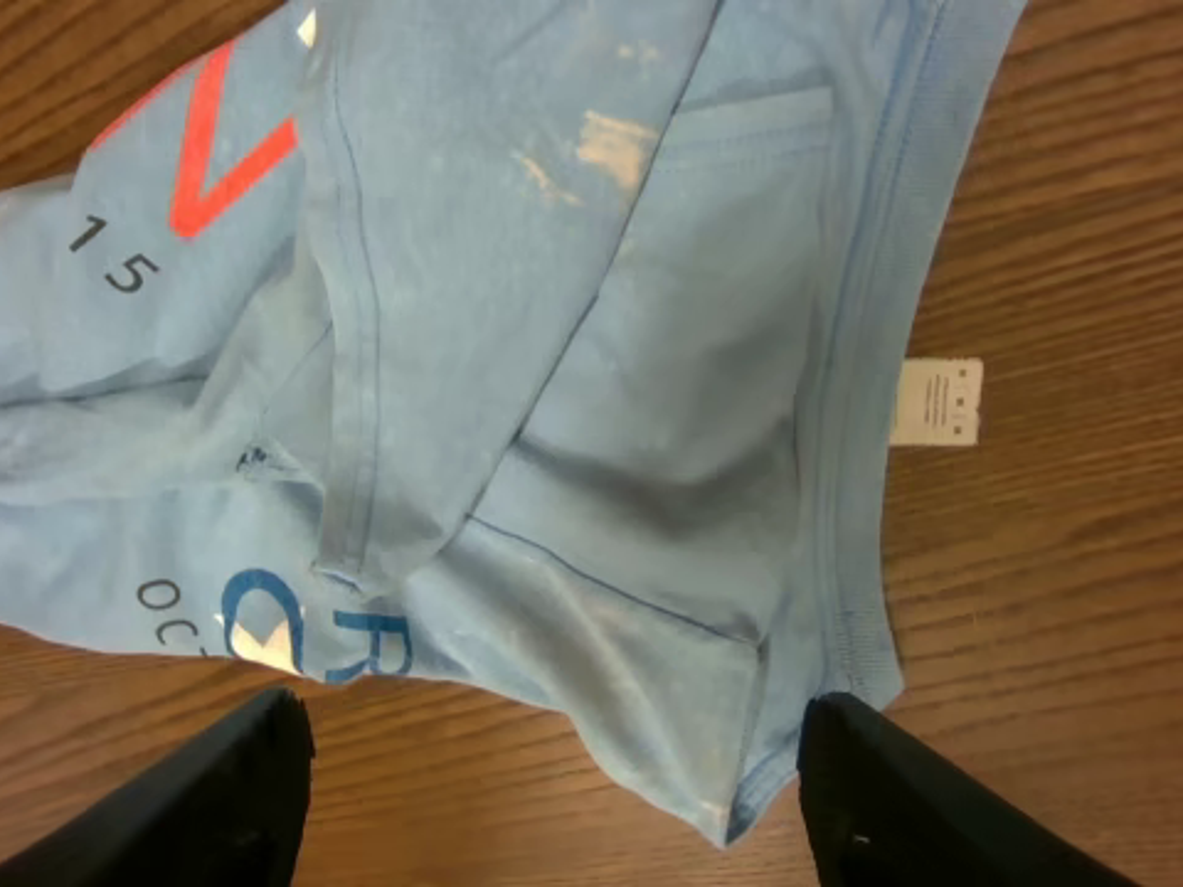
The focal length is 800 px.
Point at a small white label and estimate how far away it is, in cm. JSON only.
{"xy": [940, 383], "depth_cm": 23.4}
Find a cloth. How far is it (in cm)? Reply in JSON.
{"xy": [388, 385], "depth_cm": 25.9}
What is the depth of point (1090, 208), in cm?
21.2
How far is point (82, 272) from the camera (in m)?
0.27
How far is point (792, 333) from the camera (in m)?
0.24
